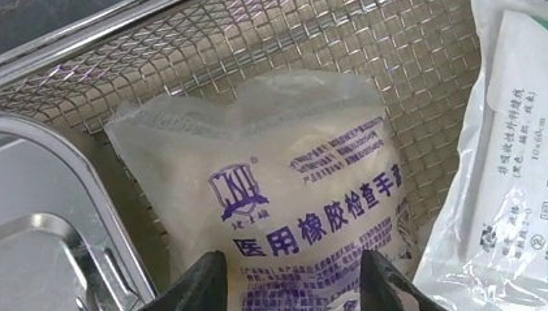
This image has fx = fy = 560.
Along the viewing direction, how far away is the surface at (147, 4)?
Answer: 128 mm
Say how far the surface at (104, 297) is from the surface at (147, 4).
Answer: 119 mm
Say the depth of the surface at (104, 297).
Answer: 204 mm
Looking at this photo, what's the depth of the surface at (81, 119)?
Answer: 196 mm
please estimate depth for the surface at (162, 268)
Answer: 189 mm
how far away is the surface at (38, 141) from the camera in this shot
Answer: 150 mm
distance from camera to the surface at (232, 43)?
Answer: 192 mm
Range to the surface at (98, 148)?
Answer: 195 mm
